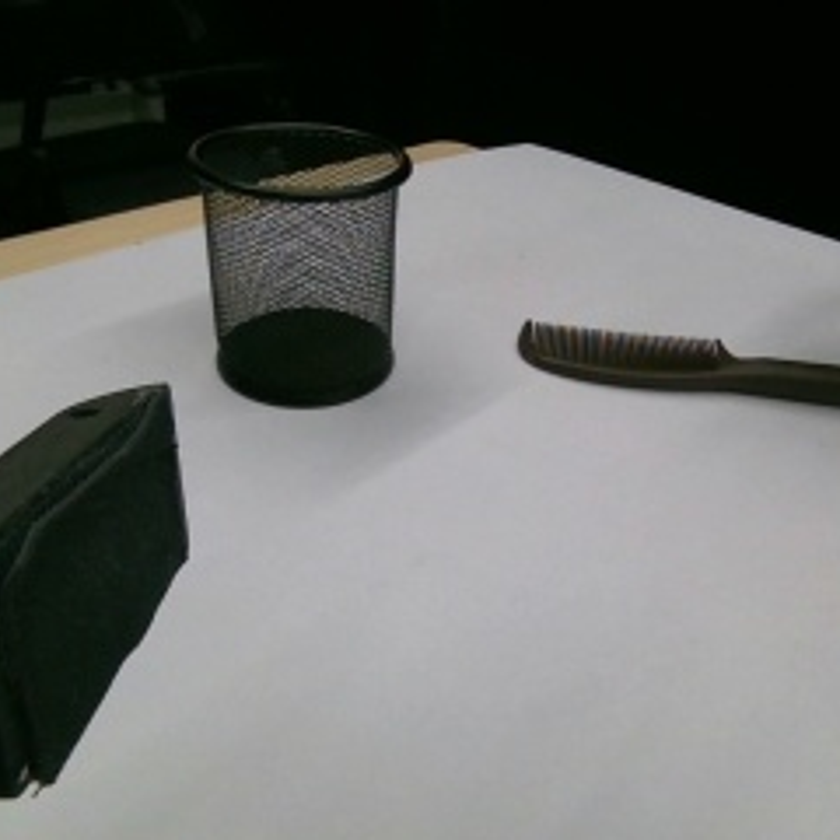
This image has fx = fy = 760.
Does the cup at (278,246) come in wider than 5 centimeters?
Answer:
Yes.
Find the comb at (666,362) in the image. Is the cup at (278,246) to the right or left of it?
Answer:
Left.
